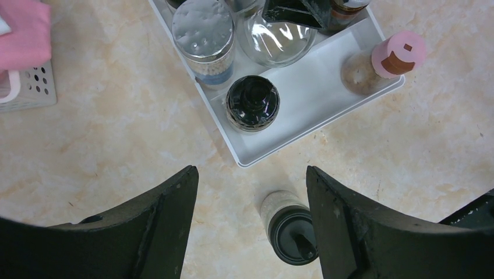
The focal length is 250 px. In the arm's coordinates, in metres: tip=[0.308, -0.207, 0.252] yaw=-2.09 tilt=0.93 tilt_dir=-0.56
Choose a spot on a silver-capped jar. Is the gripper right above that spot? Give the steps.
Silver-capped jar: at (203, 31)
Spot straight below the gripper: (243, 162)
Offset right in the picture: about -0.040 m
Offset up in the picture: about 0.122 m
Picture right, in the arm's axes = (cos(yaw), sin(yaw)) = (cos(-2.09), sin(-2.09)) = (-0.496, -0.868)
Picture up, in the arm's axes = (-sin(yaw), cos(yaw)) = (0.868, -0.496)
Move = offset right * picture right + offset up * picture up = -0.040 * (-0.496, -0.868) + 0.122 * (0.868, -0.496) = (0.126, -0.026) m
Goal = tip + move = (0.308, -0.207) + (0.126, -0.026) = (0.434, -0.233) m
Length of the move = sqrt(0.126^2 + (-0.026)^2) = 0.129 m
Lined up (within 0.02 m)? 0.129 >= 0.02, so no
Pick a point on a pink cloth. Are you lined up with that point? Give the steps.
Pink cloth: at (24, 43)
Spot straight below the gripper: (243, 162)
Offset right in the picture: about -0.239 m
Offset up in the picture: about 0.130 m
Picture right, in the arm's axes = (cos(yaw), sin(yaw)) = (cos(-2.09), sin(-2.09)) = (-0.496, -0.868)
Picture up, in the arm's axes = (-sin(yaw), cos(yaw)) = (0.868, -0.496)
Move = offset right * picture right + offset up * picture up = -0.239 * (-0.496, -0.868) + 0.130 * (0.868, -0.496) = (0.231, 0.143) m
Goal = tip + move = (0.308, -0.207) + (0.231, 0.143) = (0.539, -0.064) m
Length of the move = sqrt(0.231^2 + 0.143^2) = 0.272 m
Lined up (within 0.02 m)? 0.272 >= 0.02, so no
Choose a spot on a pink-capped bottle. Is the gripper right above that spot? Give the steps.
Pink-capped bottle: at (373, 67)
Spot straight below the gripper: (243, 162)
Offset right in the picture: about 0.162 m
Offset up in the picture: about 0.122 m
Picture right, in the arm's axes = (cos(yaw), sin(yaw)) = (cos(-2.09), sin(-2.09)) = (-0.496, -0.868)
Picture up, in the arm's axes = (-sin(yaw), cos(yaw)) = (0.868, -0.496)
Move = offset right * picture right + offset up * picture up = 0.162 * (-0.496, -0.868) + 0.122 * (0.868, -0.496) = (0.026, -0.201) m
Goal = tip + move = (0.308, -0.207) + (0.026, -0.201) = (0.334, -0.408) m
Length of the move = sqrt(0.026^2 + (-0.201)^2) = 0.203 m
Lined up (within 0.02 m)? 0.203 >= 0.02, so no
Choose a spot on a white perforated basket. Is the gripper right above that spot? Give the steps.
White perforated basket: at (31, 81)
Spot straight below the gripper: (243, 162)
Offset right in the picture: about -0.271 m
Offset up in the picture: about 0.104 m
Picture right, in the arm's axes = (cos(yaw), sin(yaw)) = (cos(-2.09), sin(-2.09)) = (-0.496, -0.868)
Picture up, in the arm's axes = (-sin(yaw), cos(yaw)) = (0.868, -0.496)
Move = offset right * picture right + offset up * picture up = -0.271 * (-0.496, -0.868) + 0.104 * (0.868, -0.496) = (0.225, 0.184) m
Goal = tip + move = (0.308, -0.207) + (0.225, 0.184) = (0.533, -0.023) m
Length of the move = sqrt(0.225^2 + 0.184^2) = 0.291 m
Lined up (within 0.02 m)? 0.291 >= 0.02, so no
